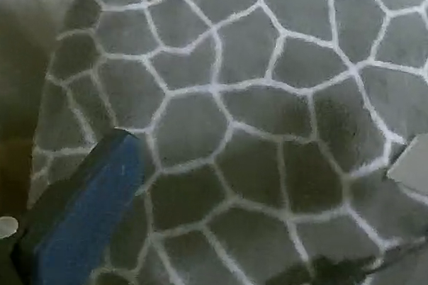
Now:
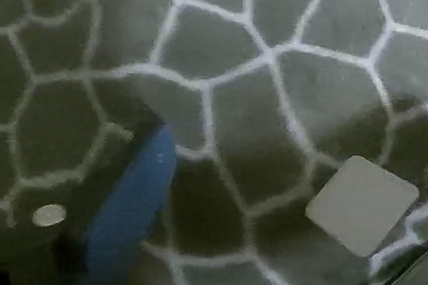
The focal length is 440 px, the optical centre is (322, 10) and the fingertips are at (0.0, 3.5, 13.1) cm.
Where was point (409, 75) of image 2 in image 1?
out of view
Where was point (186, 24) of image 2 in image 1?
[290, 50]
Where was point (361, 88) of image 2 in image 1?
[420, 90]
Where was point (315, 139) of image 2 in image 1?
[390, 125]
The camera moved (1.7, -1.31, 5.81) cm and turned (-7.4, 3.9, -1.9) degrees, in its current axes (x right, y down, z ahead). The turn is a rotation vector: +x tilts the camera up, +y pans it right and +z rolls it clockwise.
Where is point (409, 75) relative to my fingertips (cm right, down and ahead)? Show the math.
In image 1: out of view, so can't triangulate
Depth by eye ≈ 14.1 cm
Right of the camera = (x − centre x) × depth ÷ focal length = (409 − 322) × 14.1 ÷ 440 = 2.8 cm
Down from the camera = (y − centre y) × depth ÷ focal length = (75 − 10) × 14.1 ÷ 440 = 2.1 cm
From the fingertips = (right, down, depth) − fingertips = (2.8, 2.1, 14.1) − (0.0, 3.5, 13.1) = (2.8, -1.4, 1.0) cm
If I closed now, would that point be between the fingertips? maybe
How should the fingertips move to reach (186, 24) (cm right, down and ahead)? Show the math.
In image 1: (290, 50)
Lens distortion: too large to triangulate
Depth by eye ≈ 14.1 cm
Right of the camera ≈ -4.5 cm
Down from the camera ≈ 0.5 cm
From the fingertips = (right, down, depth) − fingertips = (-4.5, 0.5, 14.1) − (0.0, 3.5, 13.1) = (-4.5, -3.0, 1.0) cm
If I closed now, would that point be between the fingertips? no
